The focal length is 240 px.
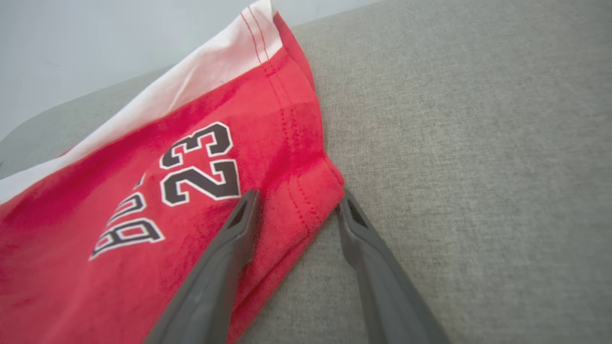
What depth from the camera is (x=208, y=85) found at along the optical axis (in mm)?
131

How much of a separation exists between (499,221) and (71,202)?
0.209m

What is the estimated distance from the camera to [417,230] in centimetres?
8.4

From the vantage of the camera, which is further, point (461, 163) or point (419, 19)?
point (419, 19)

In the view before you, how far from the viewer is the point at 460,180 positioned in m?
0.089

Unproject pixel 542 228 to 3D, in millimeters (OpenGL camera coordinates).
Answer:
(80, -19, -75)

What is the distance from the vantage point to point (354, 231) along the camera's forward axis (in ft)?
0.252

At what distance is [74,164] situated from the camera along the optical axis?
0.409 feet

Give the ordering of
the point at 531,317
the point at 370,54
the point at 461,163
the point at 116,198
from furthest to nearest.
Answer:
the point at 370,54 > the point at 116,198 > the point at 461,163 > the point at 531,317

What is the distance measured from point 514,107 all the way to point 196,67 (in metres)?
0.156

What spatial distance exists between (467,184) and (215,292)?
0.094m

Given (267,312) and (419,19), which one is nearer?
(267,312)

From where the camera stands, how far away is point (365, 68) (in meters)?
0.138

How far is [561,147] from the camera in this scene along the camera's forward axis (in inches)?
3.43

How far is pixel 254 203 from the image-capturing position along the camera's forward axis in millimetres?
91

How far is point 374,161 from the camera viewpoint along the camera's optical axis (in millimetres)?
102

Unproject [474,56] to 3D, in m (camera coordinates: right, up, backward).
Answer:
(0.092, 0.063, -0.124)

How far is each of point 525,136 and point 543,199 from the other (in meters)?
0.028

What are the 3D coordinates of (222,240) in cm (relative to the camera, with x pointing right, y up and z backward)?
(-2.7, -2.2, -7.6)

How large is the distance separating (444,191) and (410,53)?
92 mm

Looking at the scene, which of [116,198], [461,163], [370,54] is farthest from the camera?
[370,54]

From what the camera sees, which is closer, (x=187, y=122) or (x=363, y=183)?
(x=363, y=183)

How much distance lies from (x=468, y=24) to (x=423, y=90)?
7.0 centimetres
